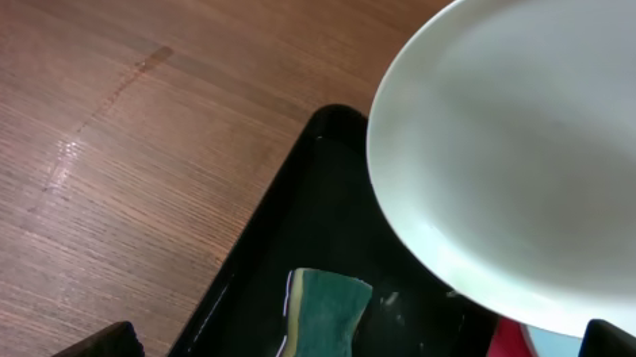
the surface at 361,84 z distance from camera = 0.40m
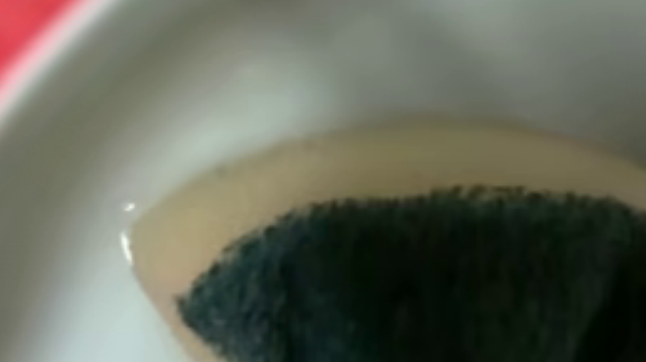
the surface at 207,251 z distance from camera = 0.09m
